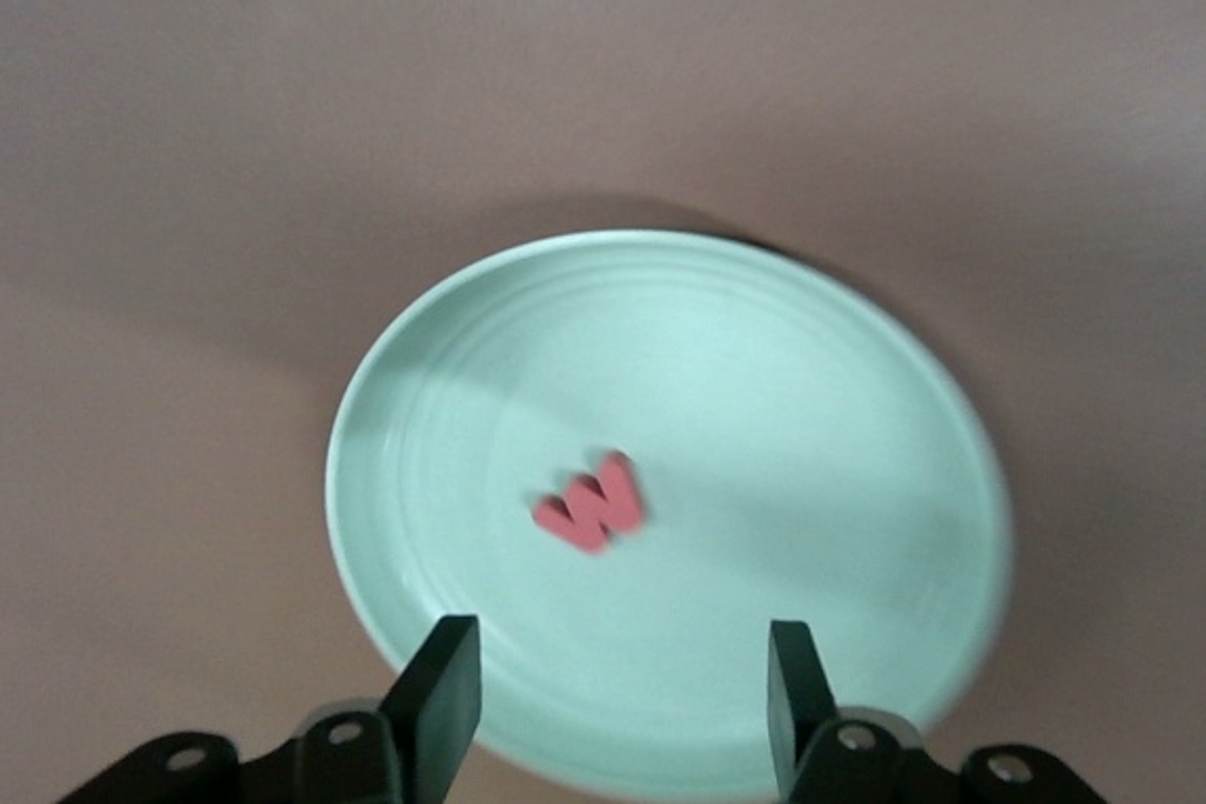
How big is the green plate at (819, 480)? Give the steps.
Physical size: about 19.6 cm
Edge pixels: (329, 517), (1007, 517)
Size in the image = 1007 - 329 = 678 px
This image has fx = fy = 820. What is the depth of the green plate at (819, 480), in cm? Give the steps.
Distance from the camera = focal length * physical size / size in the image = 820 * 19.6 / 678 = 23.7 cm
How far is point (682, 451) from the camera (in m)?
0.25
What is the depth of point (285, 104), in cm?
22.6
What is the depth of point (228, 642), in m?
0.31
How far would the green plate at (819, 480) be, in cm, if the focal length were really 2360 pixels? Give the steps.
Distance from the camera = focal length * physical size / size in the image = 2360 * 19.6 / 678 = 68.2 cm
